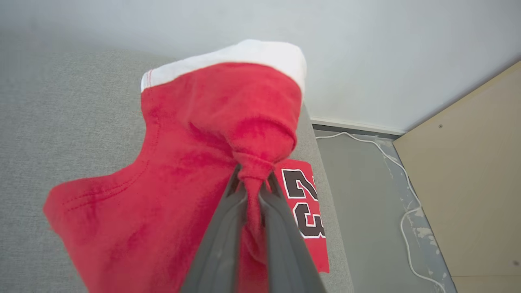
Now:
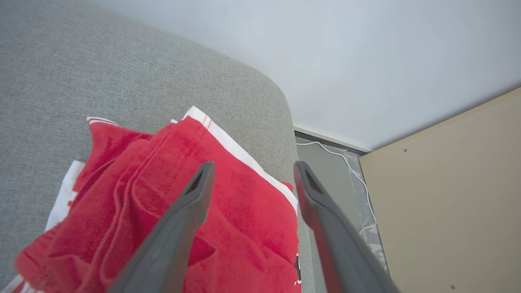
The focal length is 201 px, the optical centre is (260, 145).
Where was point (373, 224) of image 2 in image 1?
[418, 208]
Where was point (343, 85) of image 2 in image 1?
[357, 73]
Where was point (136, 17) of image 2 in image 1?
[170, 53]
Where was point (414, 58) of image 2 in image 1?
[422, 33]
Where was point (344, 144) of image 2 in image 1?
[374, 130]
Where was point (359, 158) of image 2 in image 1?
[393, 143]
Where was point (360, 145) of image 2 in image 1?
[391, 129]
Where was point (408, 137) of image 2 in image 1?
[441, 112]
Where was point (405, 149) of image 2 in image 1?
[440, 126]
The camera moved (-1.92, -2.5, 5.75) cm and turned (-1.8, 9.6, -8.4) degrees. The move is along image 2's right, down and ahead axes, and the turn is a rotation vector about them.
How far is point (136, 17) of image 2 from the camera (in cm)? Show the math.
Match in image 1: (170, 53)
Lens distortion: small
Corrected for the turn = (170, 53) rotated by (1.8, -9.6, 8.4) degrees = (141, 20)
Shift in x = 141 - 136 = 5 px, too small to triangulate
Estimated depth ≈ 36.4 cm
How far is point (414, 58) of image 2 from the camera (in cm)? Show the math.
Match in image 1: (422, 33)
Lens distortion: too large to triangulate
Estimated depth ≈ 46.5 cm
